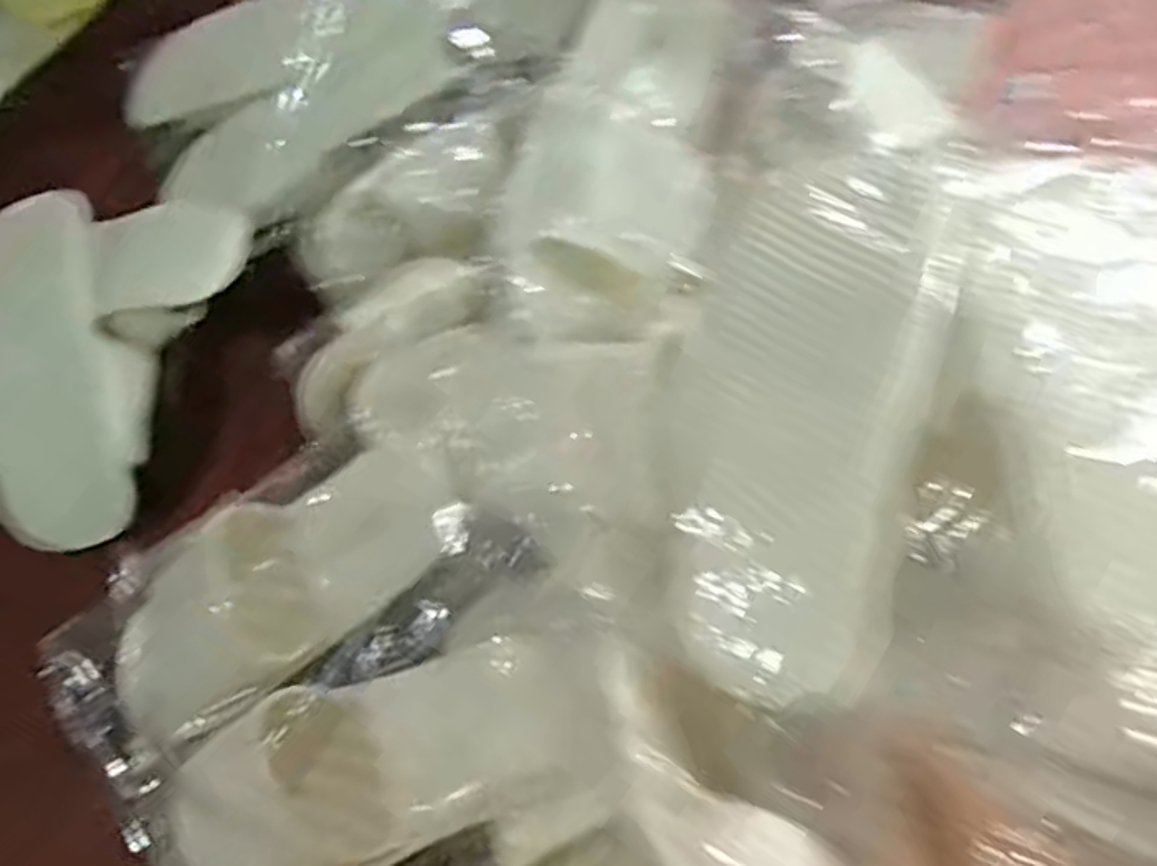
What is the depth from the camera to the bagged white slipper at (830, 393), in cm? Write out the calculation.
Edge pixels: (848, 149), (743, 697)
Physical size parallel to the image plane ≈ 23.6 cm
Size in the image = √((848 − 743)² + (697 − 149)²) = 558 px
Focal length ≈ 970 px
Depth = focal length × physical size ÷ size in the image = 970 × 23.6 ÷ 558 = 41.0 cm
